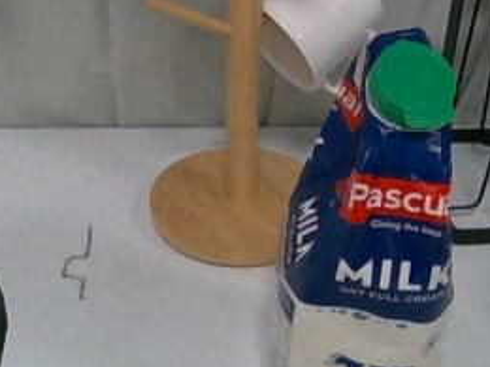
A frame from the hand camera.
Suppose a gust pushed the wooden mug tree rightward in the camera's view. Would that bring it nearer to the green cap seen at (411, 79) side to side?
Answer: Yes.
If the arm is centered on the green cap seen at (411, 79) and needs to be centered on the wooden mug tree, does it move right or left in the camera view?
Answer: Left.
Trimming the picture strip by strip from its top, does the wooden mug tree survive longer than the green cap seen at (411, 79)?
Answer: Yes.
